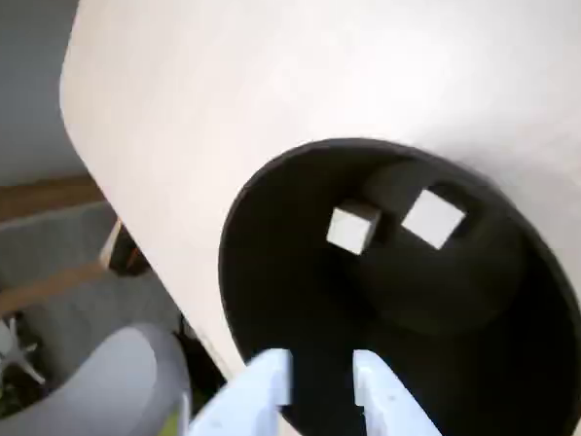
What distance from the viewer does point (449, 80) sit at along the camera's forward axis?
21.8 cm

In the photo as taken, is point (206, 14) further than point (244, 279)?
Yes

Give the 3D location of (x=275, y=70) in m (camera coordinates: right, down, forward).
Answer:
(-0.009, -0.077, 0.272)

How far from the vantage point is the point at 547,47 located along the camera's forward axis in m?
0.187

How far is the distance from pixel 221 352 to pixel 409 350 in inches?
6.64

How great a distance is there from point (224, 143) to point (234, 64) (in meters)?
0.048

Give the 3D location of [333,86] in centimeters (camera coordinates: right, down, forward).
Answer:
(2.0, -6.4, 25.4)

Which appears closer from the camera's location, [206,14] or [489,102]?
[489,102]

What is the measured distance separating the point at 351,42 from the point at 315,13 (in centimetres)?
2.6

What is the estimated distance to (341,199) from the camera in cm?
24.7

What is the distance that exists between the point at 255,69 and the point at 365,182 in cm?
8.9

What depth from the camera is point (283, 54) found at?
0.266m

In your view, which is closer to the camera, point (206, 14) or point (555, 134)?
point (555, 134)

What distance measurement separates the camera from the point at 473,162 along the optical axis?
22.0 cm

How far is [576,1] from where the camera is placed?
0.172m

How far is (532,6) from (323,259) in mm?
154

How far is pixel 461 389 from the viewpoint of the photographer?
0.669ft

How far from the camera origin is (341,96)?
0.830 feet

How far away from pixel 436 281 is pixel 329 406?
7.9 cm

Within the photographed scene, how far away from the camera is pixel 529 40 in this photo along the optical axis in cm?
19.1

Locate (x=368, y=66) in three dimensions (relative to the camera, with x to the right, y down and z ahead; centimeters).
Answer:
(3.6, -7.1, 24.0)
